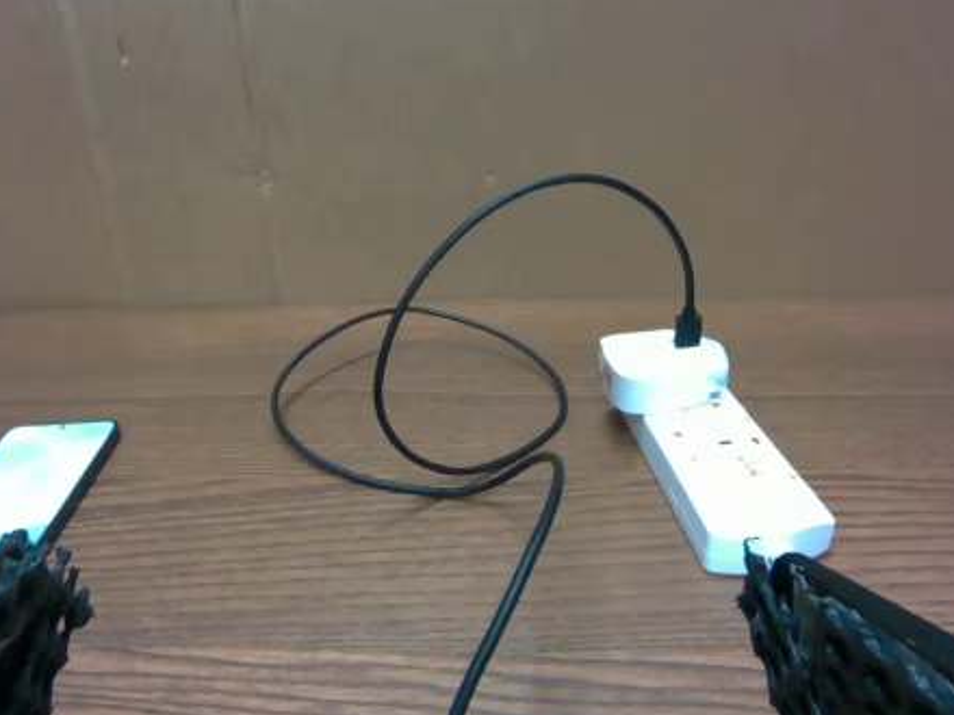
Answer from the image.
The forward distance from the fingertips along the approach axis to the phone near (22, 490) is 25.0 cm.
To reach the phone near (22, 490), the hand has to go left.
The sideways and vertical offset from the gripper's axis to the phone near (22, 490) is 22.9 cm left and 17.8 cm down.
